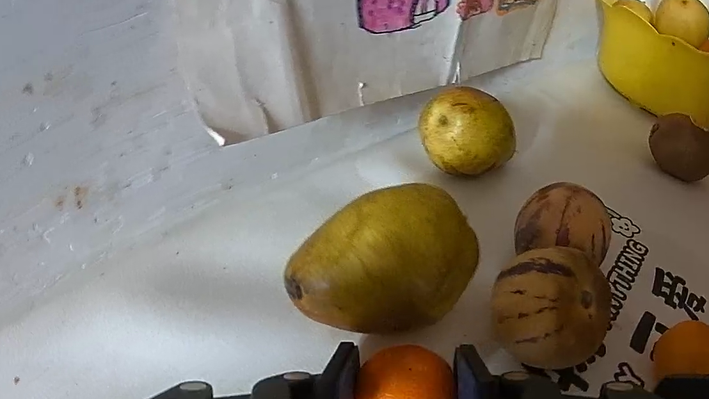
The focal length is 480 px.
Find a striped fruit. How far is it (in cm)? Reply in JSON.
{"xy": [552, 297], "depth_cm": 16.3}
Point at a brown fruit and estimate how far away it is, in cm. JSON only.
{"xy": [559, 213], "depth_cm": 20.6}
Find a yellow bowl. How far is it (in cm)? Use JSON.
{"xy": [662, 75], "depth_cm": 39.3}
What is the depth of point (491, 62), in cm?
34.6
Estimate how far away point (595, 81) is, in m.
0.482
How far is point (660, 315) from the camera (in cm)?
22.3
